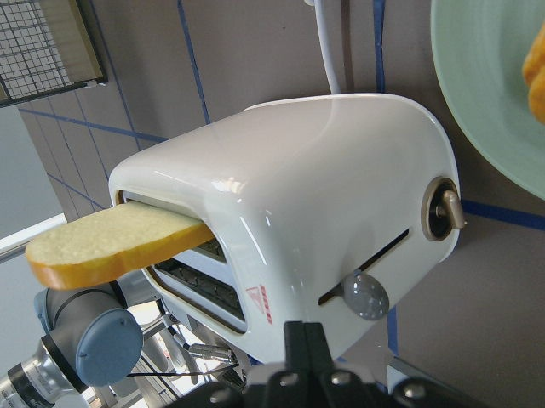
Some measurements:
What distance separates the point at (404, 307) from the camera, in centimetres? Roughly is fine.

36 cm

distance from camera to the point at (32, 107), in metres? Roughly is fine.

1.17 m

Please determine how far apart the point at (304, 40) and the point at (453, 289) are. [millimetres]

230 mm

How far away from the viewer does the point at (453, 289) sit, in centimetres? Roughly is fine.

31 cm

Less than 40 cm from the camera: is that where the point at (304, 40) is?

yes

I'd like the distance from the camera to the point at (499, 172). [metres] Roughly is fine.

0.25 m

